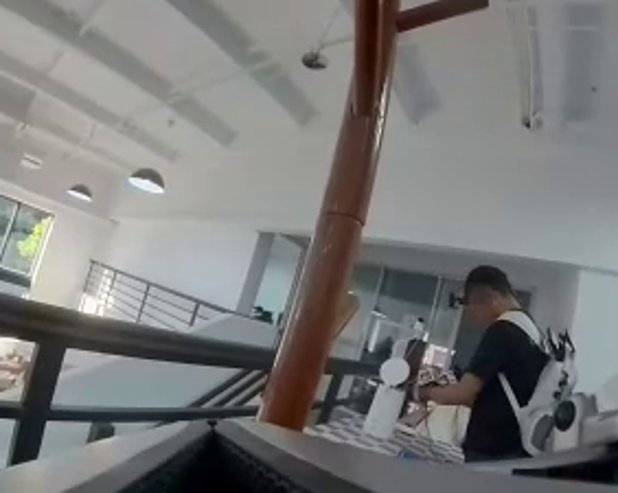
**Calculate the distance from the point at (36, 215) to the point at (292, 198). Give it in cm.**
approximately 475.7 cm

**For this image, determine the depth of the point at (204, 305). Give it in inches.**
approximately 172.4 in

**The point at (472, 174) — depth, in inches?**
approximately 129.6 in

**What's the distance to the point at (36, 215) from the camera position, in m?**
approximately 4.732 m

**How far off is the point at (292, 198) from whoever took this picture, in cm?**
approximately 421.7 cm

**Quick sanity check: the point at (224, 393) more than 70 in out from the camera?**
yes

